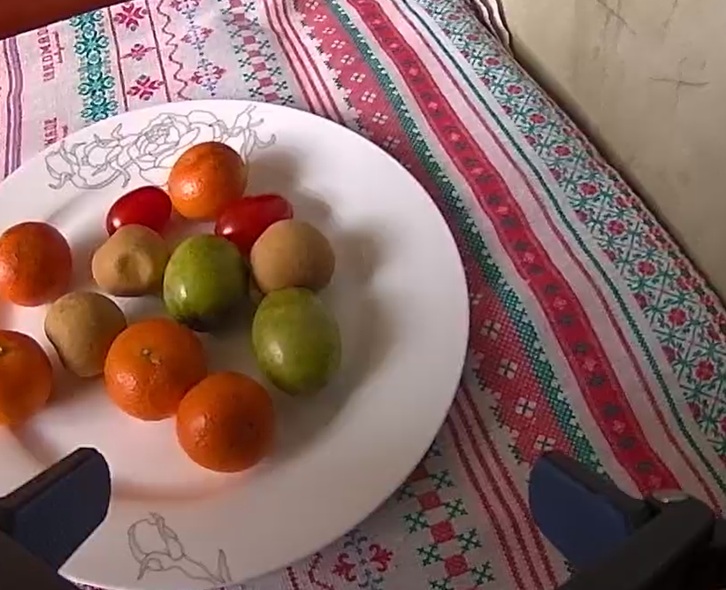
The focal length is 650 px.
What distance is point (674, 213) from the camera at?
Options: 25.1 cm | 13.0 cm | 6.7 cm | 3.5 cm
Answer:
25.1 cm
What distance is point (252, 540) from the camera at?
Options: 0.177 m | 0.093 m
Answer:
0.177 m
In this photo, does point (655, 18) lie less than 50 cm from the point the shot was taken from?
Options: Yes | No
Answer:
Yes
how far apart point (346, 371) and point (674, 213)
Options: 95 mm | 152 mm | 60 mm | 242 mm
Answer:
152 mm
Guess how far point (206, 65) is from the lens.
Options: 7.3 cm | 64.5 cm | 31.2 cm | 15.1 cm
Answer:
31.2 cm
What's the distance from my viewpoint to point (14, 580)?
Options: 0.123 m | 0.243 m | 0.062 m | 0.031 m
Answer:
0.062 m
